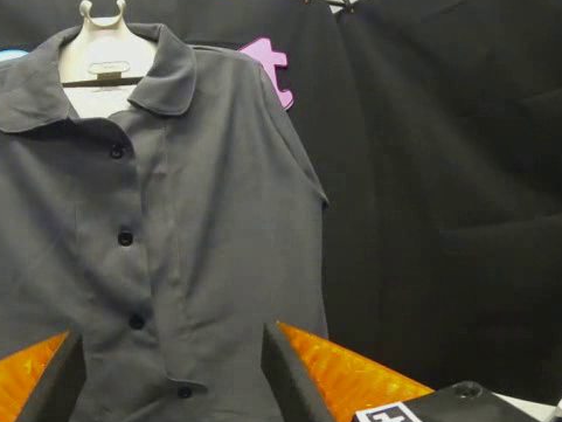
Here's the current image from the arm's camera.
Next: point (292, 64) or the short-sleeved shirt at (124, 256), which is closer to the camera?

It looks like the short-sleeved shirt at (124, 256) is nearer.

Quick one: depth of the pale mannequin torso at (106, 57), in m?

Looks like 0.394 metres.

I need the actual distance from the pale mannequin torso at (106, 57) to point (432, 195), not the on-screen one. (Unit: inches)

45.0 inches

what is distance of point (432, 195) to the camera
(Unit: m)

Looks like 1.254 metres.

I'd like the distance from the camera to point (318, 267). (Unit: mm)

About 411 millimetres from the camera.

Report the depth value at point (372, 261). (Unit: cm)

Estimated at 138.6 centimetres.

